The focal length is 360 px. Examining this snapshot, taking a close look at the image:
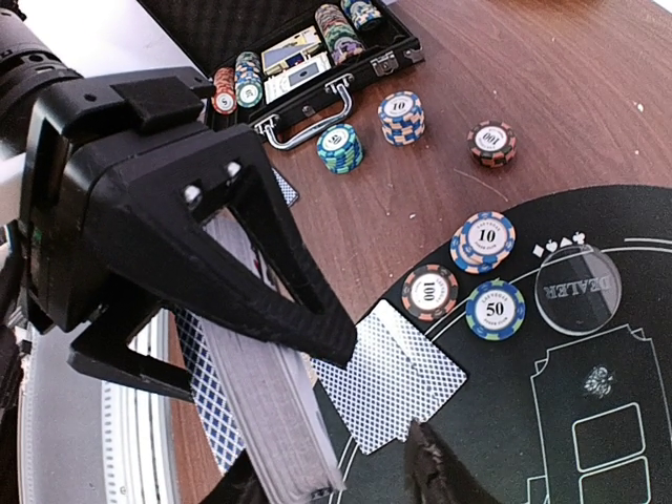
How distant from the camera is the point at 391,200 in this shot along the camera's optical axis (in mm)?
298

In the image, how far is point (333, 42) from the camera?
384mm

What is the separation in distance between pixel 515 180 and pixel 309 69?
0.926ft

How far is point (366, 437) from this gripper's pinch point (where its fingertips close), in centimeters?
14.9

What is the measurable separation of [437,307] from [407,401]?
0.220 ft

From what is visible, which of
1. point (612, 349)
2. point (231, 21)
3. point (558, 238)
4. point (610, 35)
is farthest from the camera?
point (231, 21)

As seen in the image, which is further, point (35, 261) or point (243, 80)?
point (243, 80)

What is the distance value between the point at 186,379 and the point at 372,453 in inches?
6.21

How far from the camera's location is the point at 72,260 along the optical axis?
0.234ft

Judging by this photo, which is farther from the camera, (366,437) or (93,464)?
(93,464)

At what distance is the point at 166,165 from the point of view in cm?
7.2

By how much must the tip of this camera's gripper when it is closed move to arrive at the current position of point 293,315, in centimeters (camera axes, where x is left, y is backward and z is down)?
(1.4, 0.1, -3.7)

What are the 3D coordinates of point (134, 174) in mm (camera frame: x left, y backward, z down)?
(42, -64, -15)

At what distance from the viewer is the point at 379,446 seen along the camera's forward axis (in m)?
0.214

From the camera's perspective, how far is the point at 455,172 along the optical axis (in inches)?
11.07

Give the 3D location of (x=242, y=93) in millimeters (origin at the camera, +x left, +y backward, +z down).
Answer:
(136, -447, -213)

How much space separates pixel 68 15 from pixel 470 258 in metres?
0.670

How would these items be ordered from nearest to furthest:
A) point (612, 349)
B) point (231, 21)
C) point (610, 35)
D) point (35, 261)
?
point (35, 261), point (612, 349), point (610, 35), point (231, 21)

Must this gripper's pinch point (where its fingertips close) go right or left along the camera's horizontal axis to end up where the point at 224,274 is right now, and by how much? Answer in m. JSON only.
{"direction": "left", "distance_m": 0.028}

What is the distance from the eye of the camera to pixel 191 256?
0.071 metres

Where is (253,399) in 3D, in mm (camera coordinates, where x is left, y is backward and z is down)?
(21, -77, 35)

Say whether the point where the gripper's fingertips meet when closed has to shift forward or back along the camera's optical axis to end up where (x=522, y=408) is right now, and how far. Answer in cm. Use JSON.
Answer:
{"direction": "forward", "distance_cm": 9.4}

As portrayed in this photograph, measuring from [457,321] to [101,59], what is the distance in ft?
2.170

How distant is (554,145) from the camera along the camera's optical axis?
248 mm

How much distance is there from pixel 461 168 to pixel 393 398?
18.8cm

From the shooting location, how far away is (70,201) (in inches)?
2.41

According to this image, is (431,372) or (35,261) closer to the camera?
(35,261)
